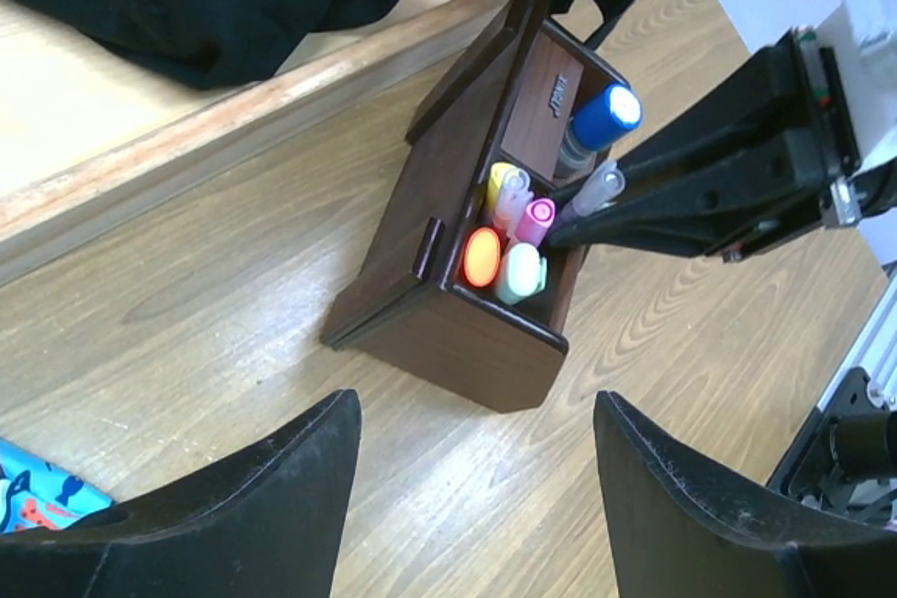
Query: teleop check: sideways distance from claw to the organizer located at (503, 103)? Answer in cm.
Result: right: 0.7
Query: how far forward along the tool axis is the organizer located at (503, 103) relative to the finger tips
Answer in cm. Leave out the unit.
Result: 19.5
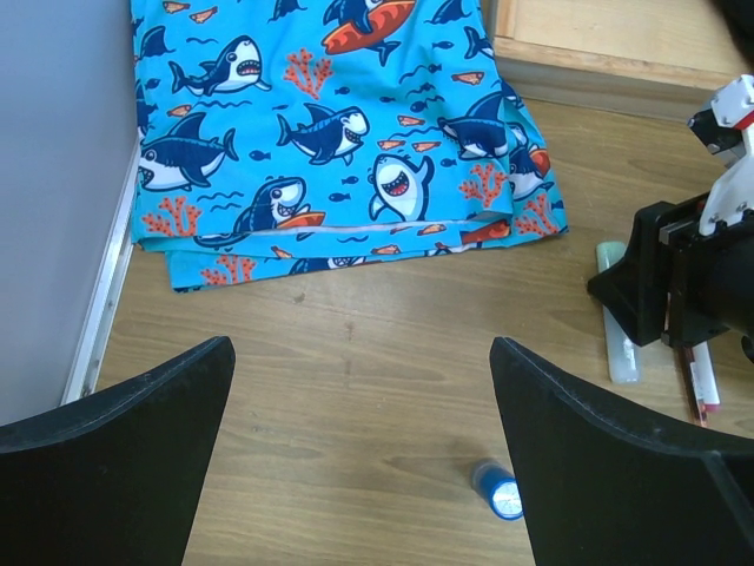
Query: teleop check: sideways distance from claw to the shark-print cloth located at (321, 135)? Answer in cm.
Result: left: 4.4
Query: how far forward along the tool axis is the shark-print cloth located at (321, 135) relative to the finger tips
Answer in cm. Leave out the unit.
Result: 27.4
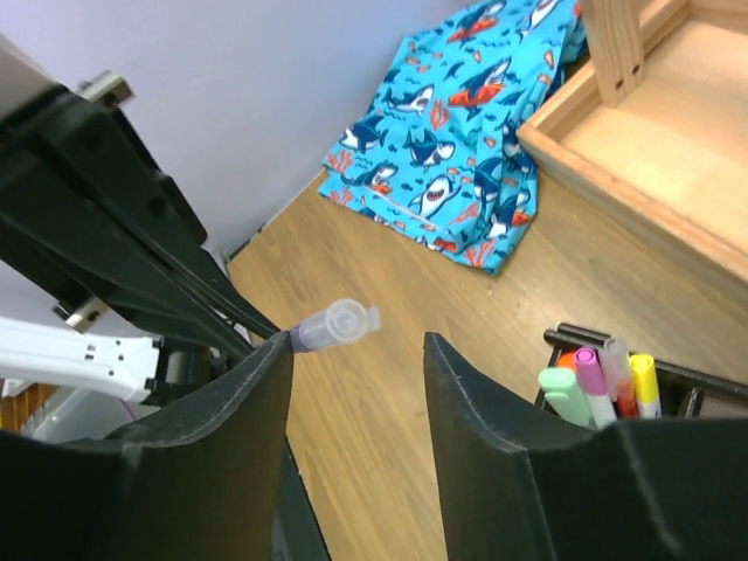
Query: teleop check: sideways distance from claw to the pen located at (586, 357)? Answer in cm.
Result: right: 11.9
Query: how far forward along the tool axis is the pale green marker located at (565, 396) relative to the finger tips
Answer in cm. Leave out the unit.
Result: 3.8
